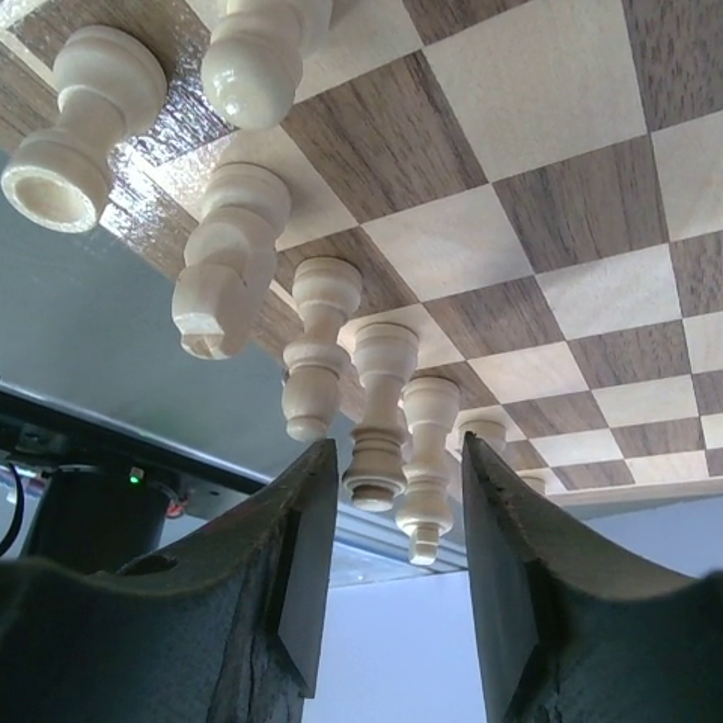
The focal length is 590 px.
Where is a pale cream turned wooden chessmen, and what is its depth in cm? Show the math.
Position in the image: (109, 82)
Endpoints: (38, 223), (131, 37)
Apparent size = √((131 − 38)² + (223 − 37)²) = 208 px
Real size ≈ 3.3 cm
Depth = focal length × real size ÷ apparent size = 590 × 3.3 ÷ 208 = 9.4 cm
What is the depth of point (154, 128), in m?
0.108
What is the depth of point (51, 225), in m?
0.089
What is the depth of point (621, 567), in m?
0.070
